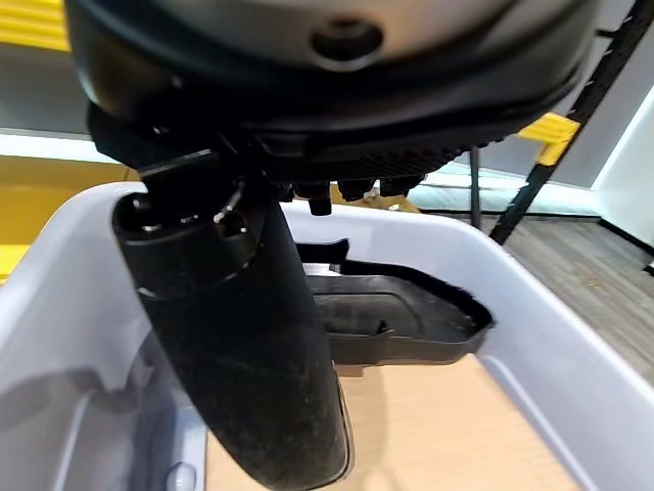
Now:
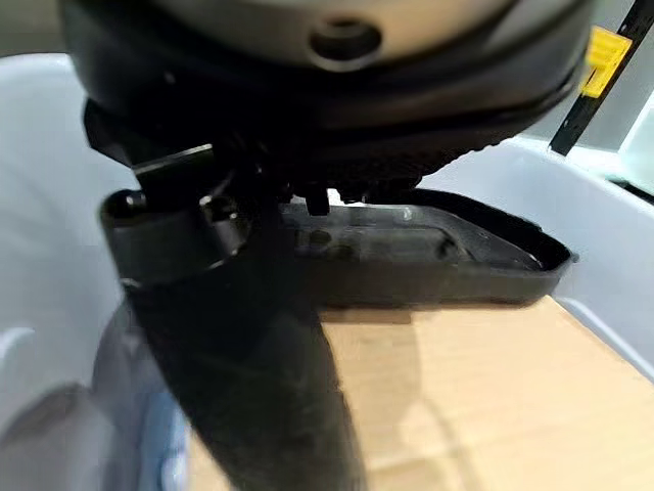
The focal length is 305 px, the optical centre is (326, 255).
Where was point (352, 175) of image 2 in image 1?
on the gripper
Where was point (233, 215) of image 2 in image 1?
on the gripper
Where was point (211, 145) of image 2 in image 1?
on the gripper
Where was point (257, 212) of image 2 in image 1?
on the gripper
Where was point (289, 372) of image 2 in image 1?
on the gripper
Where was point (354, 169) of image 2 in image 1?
on the gripper
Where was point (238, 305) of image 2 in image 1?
on the gripper
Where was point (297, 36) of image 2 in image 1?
on the gripper
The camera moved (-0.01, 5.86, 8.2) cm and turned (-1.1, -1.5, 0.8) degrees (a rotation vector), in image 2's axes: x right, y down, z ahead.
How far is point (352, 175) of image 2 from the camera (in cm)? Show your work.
In image 1: it moves with the camera, so can't triangulate
Depth by eye ~ 6.8 cm
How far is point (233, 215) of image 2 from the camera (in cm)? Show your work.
In image 1: it moves with the camera, so can't triangulate
Depth by eye ~ 5.8 cm
